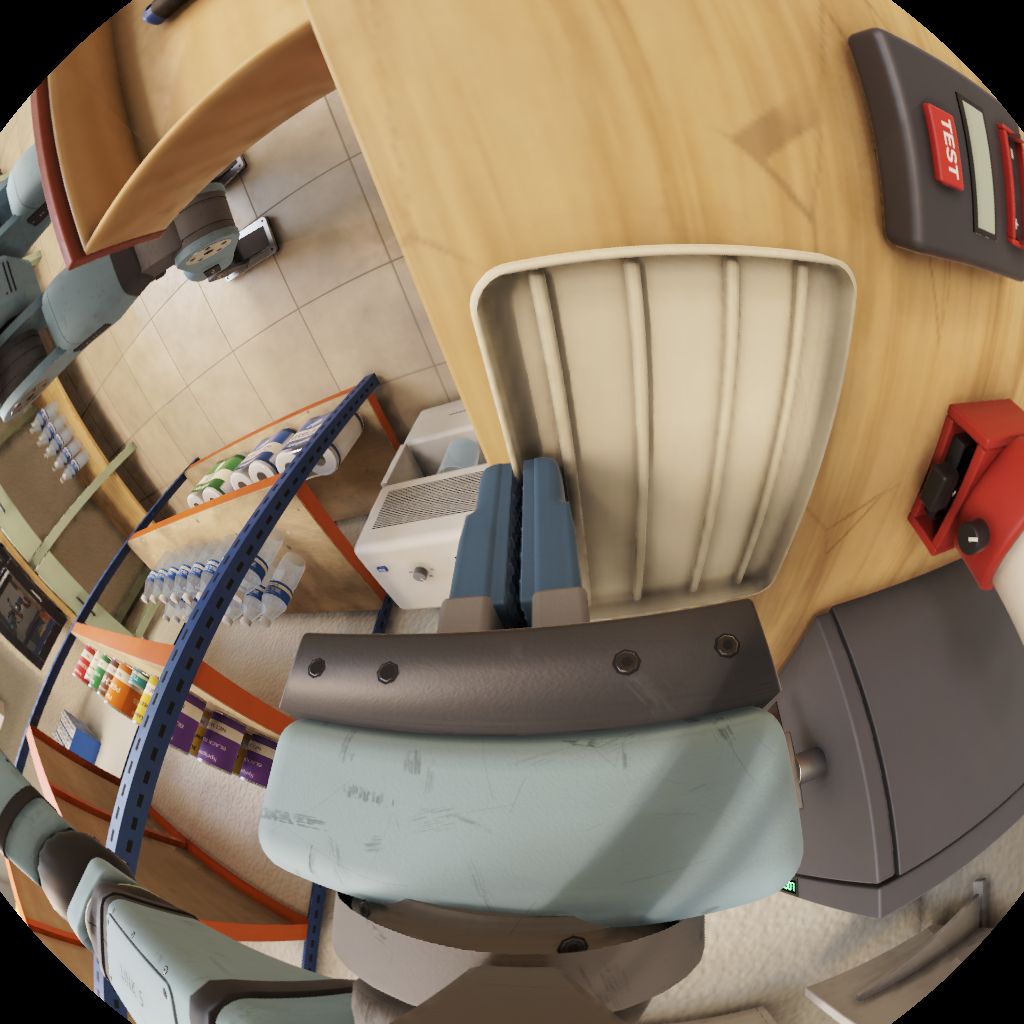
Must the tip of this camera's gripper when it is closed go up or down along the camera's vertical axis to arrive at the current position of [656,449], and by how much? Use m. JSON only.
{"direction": "up", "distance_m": 0.018}

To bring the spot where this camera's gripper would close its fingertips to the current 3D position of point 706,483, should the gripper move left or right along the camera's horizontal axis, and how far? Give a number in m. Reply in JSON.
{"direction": "right", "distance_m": 0.064}

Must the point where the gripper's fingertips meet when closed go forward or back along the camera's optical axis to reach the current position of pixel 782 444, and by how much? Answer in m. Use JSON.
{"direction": "back", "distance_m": 0.023}

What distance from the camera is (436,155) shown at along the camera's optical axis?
9.0 cm

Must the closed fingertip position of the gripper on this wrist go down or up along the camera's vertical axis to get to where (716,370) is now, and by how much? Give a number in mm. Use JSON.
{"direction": "up", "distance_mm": 39}

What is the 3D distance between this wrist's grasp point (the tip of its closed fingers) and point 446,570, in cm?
61.3

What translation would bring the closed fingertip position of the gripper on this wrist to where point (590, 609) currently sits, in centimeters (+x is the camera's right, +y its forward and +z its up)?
(3.1, 4.4, -4.9)

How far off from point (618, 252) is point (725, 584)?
0.155 m

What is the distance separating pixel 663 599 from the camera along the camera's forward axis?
0.169 metres

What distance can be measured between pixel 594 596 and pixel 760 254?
152mm

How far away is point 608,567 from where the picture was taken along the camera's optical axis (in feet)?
0.524

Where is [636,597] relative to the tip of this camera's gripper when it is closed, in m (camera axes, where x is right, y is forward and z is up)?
(0.052, 0.037, -0.042)

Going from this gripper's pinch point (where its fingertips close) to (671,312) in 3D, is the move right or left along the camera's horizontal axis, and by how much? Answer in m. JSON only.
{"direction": "right", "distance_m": 0.037}

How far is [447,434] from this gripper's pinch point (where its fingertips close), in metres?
0.867

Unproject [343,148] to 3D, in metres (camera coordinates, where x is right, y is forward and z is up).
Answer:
(-0.426, 0.591, 0.920)

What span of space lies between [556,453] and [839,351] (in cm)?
10.0

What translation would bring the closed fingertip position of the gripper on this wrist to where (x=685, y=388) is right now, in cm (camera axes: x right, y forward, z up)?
(4.6, -2.9, 3.4)

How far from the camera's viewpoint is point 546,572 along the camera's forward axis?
8.3 centimetres

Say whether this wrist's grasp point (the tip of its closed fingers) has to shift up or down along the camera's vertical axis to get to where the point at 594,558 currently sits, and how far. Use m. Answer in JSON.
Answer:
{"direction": "down", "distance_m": 0.022}

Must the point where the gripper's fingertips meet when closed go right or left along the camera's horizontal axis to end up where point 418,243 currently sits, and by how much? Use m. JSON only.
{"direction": "left", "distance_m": 0.040}
